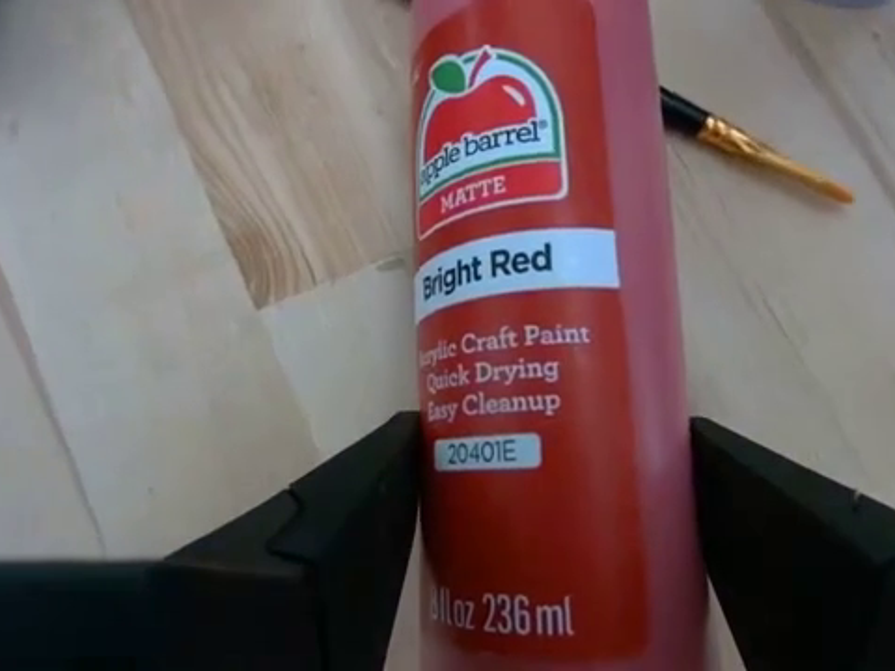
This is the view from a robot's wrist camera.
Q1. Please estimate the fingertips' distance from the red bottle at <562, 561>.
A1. About 1.2 in

